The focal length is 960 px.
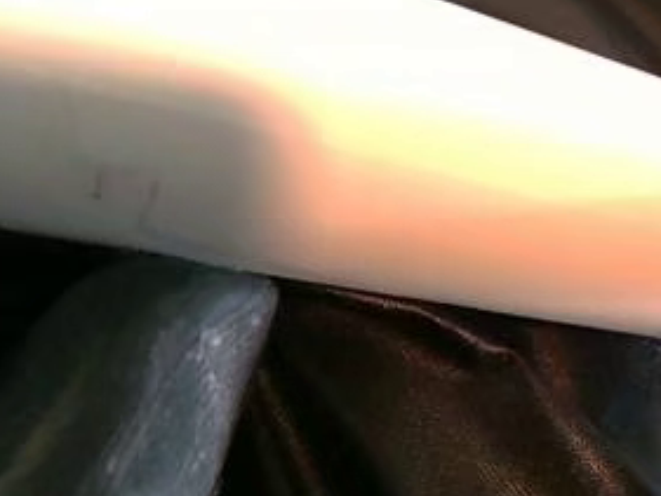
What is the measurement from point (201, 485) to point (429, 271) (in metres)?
0.028

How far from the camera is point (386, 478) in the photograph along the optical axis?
0.307 ft

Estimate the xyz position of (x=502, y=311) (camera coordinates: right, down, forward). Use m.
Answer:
(0.018, 0.007, 0.099)

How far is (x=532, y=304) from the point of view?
9.7 cm

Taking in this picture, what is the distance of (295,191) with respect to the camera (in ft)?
0.263

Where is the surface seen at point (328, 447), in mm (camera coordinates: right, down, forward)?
(0, 19, 96)

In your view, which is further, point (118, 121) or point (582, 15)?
point (582, 15)

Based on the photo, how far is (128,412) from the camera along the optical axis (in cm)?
7.0

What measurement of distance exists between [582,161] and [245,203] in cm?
3.0

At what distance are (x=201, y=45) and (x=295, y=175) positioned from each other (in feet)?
0.043

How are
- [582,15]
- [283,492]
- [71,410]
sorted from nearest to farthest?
[71,410]
[283,492]
[582,15]

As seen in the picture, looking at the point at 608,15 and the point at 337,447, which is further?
the point at 608,15

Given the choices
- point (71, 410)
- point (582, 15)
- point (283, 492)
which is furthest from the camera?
point (582, 15)

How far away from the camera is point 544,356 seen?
0.105m

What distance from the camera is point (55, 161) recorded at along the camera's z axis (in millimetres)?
75

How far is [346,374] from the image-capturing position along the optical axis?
3.89 inches

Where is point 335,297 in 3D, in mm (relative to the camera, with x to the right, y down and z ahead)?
(1, 5, 103)

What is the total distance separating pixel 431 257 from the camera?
0.088m

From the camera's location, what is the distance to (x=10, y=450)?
65 mm

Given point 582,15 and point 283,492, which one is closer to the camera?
point 283,492

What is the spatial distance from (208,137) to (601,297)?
0.144ft
